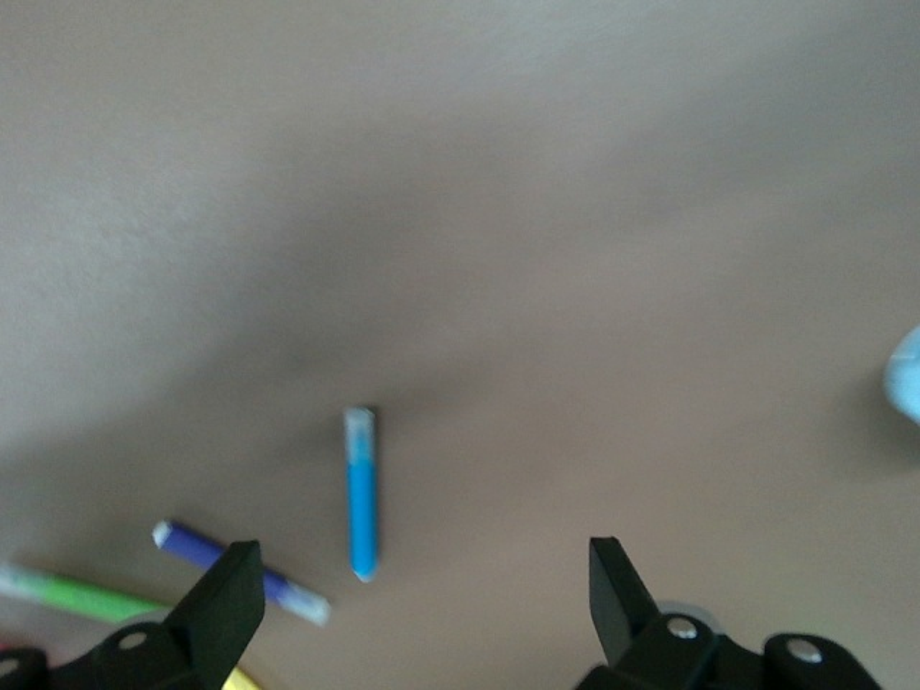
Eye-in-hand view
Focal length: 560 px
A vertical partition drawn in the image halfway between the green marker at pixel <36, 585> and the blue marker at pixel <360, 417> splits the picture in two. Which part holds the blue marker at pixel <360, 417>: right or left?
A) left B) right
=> B)
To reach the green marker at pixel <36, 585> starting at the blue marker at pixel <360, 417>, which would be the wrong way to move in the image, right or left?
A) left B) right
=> B)
